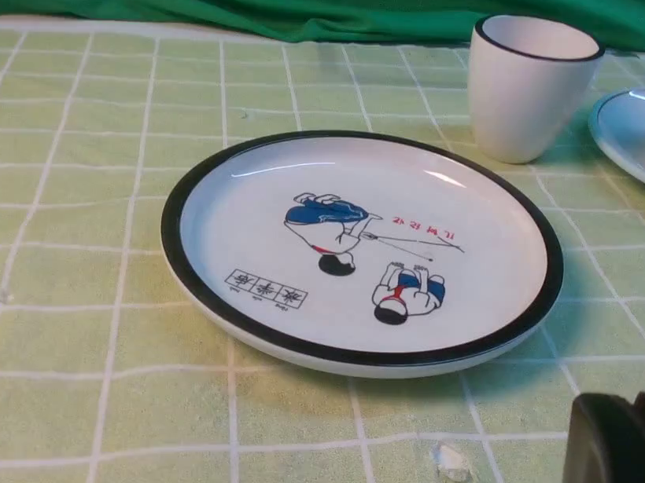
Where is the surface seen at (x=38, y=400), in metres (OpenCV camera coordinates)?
(-0.104, 0.059, 0.265)

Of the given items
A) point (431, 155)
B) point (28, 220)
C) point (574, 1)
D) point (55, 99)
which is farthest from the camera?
point (574, 1)

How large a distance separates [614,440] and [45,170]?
0.357m

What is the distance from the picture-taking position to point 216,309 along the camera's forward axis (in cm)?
28.3

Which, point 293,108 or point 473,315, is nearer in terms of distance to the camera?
point 473,315

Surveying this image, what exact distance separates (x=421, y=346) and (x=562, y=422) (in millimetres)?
64

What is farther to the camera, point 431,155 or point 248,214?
point 431,155

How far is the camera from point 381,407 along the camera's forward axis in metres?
0.276

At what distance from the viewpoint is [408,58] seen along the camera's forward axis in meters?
0.568

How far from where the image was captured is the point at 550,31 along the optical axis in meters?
0.442

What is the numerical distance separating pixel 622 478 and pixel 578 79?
351 millimetres

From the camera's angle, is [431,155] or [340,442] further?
[431,155]

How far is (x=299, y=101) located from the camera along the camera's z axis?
19.40 inches

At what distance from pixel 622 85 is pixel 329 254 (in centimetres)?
34.2

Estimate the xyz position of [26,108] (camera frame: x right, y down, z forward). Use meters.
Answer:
(-0.180, -0.081, 0.447)

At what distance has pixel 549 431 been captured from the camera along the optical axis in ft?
0.894

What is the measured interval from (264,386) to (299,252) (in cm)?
8.3

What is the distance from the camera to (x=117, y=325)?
0.300 meters

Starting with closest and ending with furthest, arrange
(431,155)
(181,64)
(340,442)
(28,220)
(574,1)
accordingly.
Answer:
(340,442), (28,220), (431,155), (181,64), (574,1)

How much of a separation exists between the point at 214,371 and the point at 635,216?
0.877 feet

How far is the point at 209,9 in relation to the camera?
1.894ft

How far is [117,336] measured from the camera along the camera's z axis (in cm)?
29.5

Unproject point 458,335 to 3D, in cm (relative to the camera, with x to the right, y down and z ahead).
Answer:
(5.8, 4.0, 30.0)
